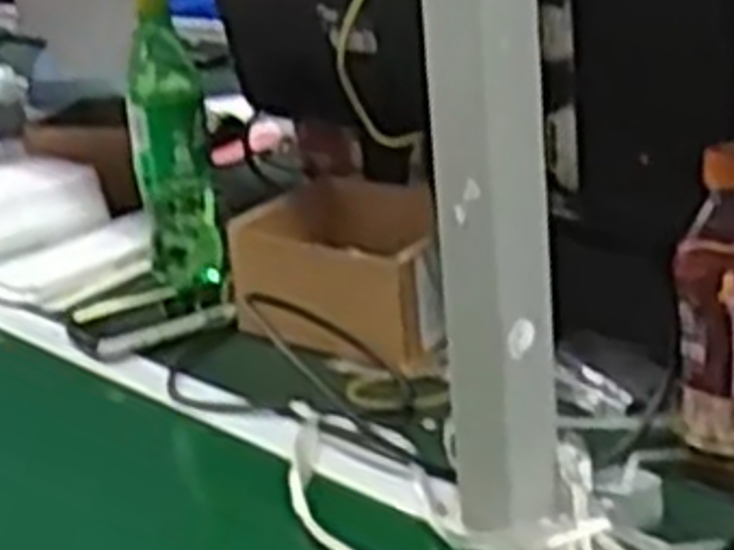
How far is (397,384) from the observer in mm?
967

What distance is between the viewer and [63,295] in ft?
3.909

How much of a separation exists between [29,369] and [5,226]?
5.44 inches

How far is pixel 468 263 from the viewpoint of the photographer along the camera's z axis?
2.310ft

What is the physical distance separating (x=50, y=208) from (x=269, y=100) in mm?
308

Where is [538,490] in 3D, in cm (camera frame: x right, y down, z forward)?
(8.7, 11.1, 74.4)

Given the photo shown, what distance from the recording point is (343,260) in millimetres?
1106

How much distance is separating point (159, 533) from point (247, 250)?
37.4 centimetres

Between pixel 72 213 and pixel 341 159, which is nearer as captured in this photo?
pixel 72 213

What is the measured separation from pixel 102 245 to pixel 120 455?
199mm

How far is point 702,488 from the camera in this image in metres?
0.809

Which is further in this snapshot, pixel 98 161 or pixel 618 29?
pixel 98 161

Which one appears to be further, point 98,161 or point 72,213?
point 98,161

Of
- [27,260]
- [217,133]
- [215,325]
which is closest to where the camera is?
[215,325]

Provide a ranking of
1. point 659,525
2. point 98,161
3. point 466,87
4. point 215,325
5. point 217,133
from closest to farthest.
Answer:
point 466,87, point 659,525, point 215,325, point 98,161, point 217,133

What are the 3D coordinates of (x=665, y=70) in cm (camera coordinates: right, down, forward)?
(18.4, -12.7, 91.3)

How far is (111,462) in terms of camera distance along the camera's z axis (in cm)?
132.9

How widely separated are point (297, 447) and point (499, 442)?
182 mm

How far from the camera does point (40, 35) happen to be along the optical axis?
2.020 m

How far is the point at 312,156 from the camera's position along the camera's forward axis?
155.2 centimetres

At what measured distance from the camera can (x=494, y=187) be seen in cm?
68.3

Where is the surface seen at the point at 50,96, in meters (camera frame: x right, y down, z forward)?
(-0.424, -0.241, 1.891)

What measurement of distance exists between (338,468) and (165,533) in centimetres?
50.3
